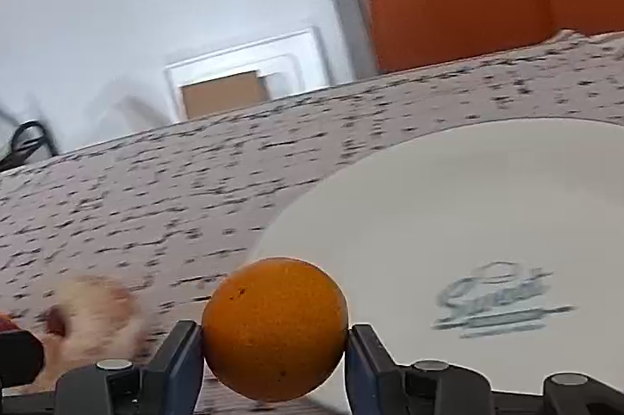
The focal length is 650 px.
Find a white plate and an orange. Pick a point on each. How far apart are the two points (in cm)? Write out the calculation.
White plate: at (520, 253), depth: about 27.9 cm
Orange: at (276, 319), depth: about 13.5 cm
Difference across the image: about 11.1 cm
Depth difference = 27.9 - 13.5 = 14.4 cm
Total distance = sqrt(difference across the image^2 + depth difference^2) = sqrt(11.1^2 + 14.4^2) = 18.2 cm
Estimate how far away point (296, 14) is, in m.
1.78
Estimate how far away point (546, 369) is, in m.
0.21
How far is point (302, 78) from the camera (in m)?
1.84
